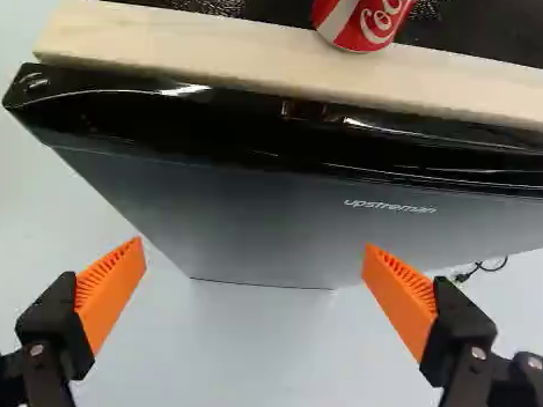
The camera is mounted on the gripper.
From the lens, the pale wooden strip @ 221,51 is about 6.4 inches away.
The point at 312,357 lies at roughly 32.9 inches from the camera.
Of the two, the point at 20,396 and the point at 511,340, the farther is the point at 511,340.
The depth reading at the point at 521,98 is 7.3 inches.
